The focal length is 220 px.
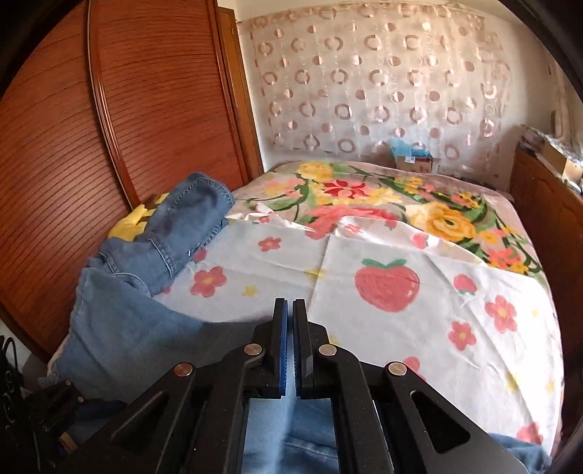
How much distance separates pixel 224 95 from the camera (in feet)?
3.251

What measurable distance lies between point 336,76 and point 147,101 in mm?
1537

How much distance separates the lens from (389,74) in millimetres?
1278

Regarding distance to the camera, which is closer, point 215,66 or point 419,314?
point 419,314

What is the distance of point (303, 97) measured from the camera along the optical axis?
171.6cm

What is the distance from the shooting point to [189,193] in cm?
39.1

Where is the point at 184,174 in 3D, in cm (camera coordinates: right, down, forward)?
(-46.8, -35.0, 92.6)

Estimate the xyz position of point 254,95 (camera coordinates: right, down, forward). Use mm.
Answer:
(-322, -1532, 1865)

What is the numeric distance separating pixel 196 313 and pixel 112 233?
1.693 ft

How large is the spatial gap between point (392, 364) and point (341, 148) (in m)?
2.101

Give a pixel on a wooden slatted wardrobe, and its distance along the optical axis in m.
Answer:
[109, 128], 0.533 m

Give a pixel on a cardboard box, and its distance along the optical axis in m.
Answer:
(414, 160), 1.468 m

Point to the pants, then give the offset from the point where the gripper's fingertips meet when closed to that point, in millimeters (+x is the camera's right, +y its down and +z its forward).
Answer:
(175, 233), offset (-165, -62, 179)

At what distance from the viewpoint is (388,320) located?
218 millimetres

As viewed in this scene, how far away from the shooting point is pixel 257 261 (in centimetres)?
32.3

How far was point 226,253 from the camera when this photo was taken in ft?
1.125

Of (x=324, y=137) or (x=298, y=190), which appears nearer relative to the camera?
(x=298, y=190)

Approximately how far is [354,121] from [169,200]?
1811mm

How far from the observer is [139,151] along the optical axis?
687 mm

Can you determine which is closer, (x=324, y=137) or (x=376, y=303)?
(x=376, y=303)
